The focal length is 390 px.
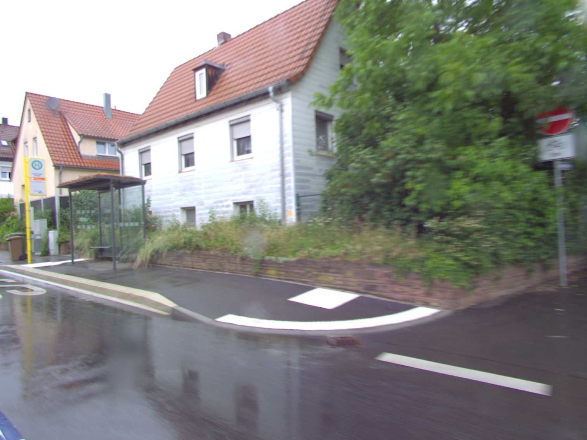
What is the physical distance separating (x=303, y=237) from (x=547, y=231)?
4668mm

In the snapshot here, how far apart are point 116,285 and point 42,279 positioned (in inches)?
105

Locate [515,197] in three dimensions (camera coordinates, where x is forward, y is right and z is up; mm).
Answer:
(6235, 3583, 353)

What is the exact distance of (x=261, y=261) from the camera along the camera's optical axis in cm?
857

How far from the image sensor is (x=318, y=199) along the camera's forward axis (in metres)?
11.3

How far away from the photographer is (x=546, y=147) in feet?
24.3

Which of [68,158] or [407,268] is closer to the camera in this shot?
[407,268]

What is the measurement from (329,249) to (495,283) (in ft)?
9.75

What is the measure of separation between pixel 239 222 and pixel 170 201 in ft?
16.7

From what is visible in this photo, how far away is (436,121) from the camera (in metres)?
6.19

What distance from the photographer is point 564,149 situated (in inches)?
284

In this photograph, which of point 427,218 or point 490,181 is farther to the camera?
point 427,218

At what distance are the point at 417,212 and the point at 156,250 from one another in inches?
292

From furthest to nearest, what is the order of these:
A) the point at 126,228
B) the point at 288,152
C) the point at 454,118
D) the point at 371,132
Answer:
the point at 126,228
the point at 288,152
the point at 371,132
the point at 454,118

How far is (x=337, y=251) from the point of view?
7519mm

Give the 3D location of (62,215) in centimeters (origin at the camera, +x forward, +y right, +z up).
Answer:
(1715, -1030, 20)

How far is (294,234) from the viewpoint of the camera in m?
8.99

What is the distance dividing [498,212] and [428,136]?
1.69 meters

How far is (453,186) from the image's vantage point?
6437 mm

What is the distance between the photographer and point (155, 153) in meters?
15.1

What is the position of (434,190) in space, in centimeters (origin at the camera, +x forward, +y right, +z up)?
(641, 234, 47)

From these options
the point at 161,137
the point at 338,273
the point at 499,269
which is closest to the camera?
the point at 499,269

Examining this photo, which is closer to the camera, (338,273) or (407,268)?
(407,268)
